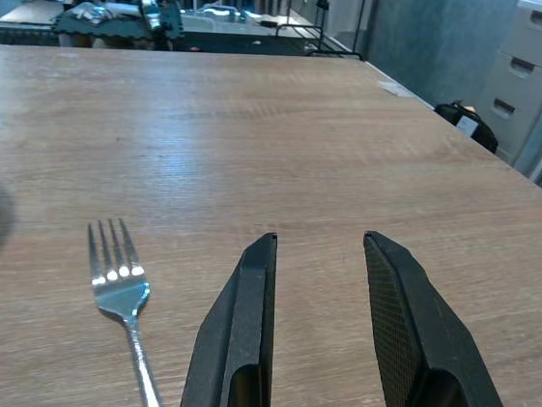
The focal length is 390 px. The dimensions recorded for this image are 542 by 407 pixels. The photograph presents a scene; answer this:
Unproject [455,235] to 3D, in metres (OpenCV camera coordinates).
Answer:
(0.118, 0.020, 0.246)

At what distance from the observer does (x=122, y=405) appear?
0.142 meters

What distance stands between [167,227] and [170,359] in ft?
0.277

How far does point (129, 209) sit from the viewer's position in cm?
23.6

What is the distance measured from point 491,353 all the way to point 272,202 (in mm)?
145

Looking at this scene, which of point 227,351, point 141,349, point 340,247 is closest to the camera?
point 227,351

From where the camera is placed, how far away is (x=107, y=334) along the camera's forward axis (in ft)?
0.542

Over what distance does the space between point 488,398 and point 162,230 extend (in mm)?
186

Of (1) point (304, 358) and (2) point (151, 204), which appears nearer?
(1) point (304, 358)

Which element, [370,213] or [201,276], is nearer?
[201,276]

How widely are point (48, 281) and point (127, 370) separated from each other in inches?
2.56

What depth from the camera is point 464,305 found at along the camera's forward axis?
199mm

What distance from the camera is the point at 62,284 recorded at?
7.27 inches

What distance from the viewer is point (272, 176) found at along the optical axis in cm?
28.5

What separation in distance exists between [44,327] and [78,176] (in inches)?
4.81

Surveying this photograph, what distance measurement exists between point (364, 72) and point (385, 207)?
351 millimetres

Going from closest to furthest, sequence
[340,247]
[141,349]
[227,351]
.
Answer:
1. [227,351]
2. [141,349]
3. [340,247]

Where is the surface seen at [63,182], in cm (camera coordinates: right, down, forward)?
(-13.3, -1.4, 25.2)

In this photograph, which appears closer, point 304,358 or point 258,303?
point 258,303

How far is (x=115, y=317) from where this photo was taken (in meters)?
0.172

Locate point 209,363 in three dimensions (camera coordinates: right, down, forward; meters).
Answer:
(-0.011, 0.027, 0.067)

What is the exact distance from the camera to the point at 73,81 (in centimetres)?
41.4

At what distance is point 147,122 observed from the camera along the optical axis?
343 mm
